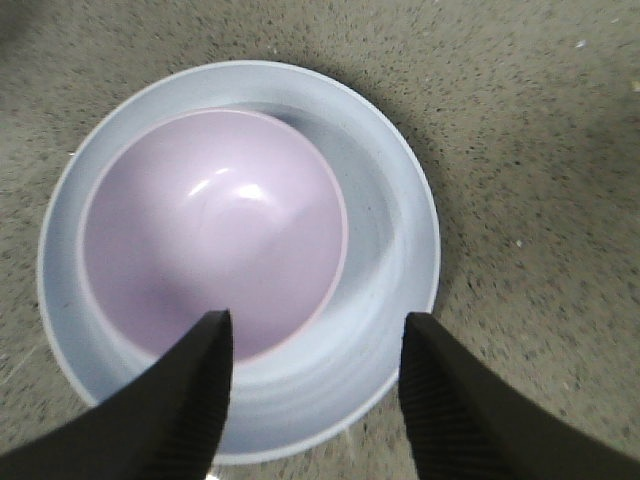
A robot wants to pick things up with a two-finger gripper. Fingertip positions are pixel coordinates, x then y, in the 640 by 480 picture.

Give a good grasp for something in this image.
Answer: [[74, 218], [180, 236]]

